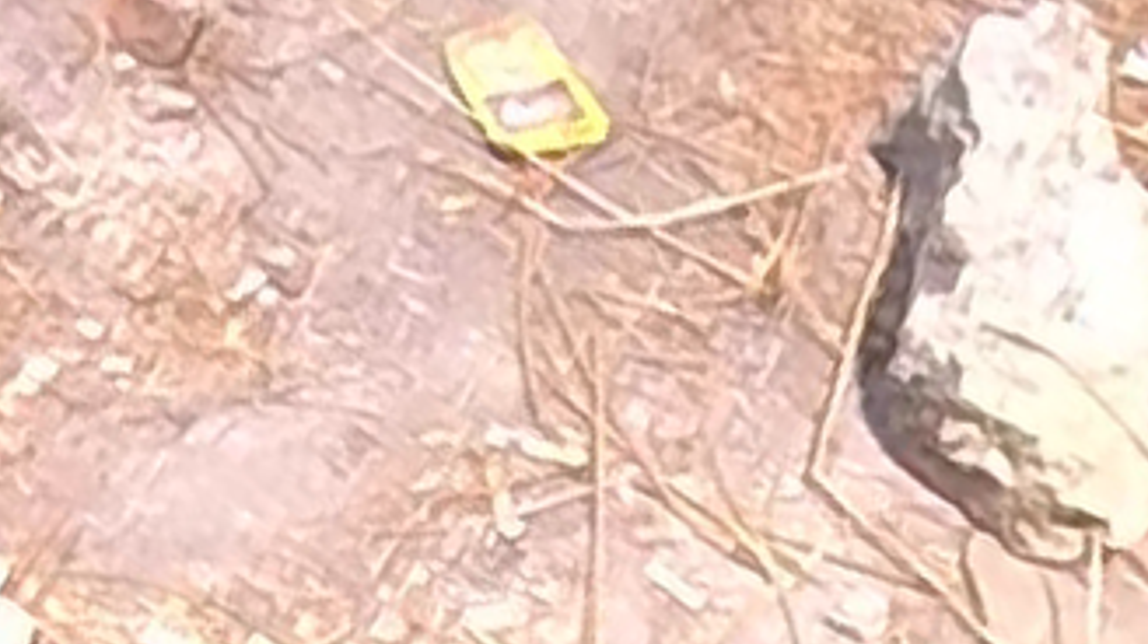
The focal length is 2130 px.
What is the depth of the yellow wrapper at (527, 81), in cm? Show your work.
Opposite edges: (479, 25), (569, 156)
Physical size ≈ 9.1 cm
Apparent size = √((569 - 479)² + (156 - 25)²) = 159 px
Distance = focal length × physical size / apparent size = 2130 × 9.1 / 159 = 121.9 cm
